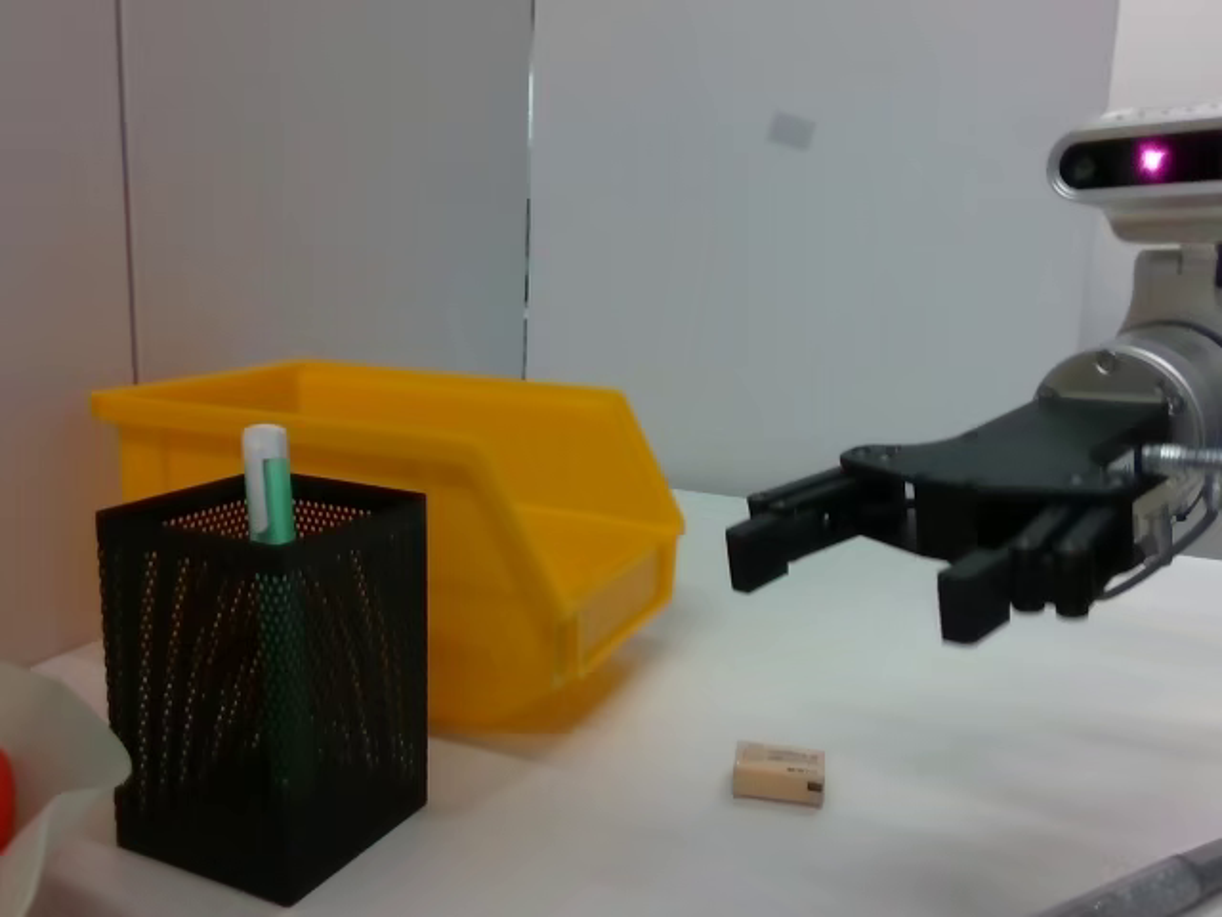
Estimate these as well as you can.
Does the eraser measure less than 9mm in width? (yes/no)
no
The eraser is the target. Which way does the pen holder at <270, 709> have to move in the image to reach it, right or left?
right
If the pen holder at <270, 709> stays put, which way does the trash can go to reach it, right or left?
left
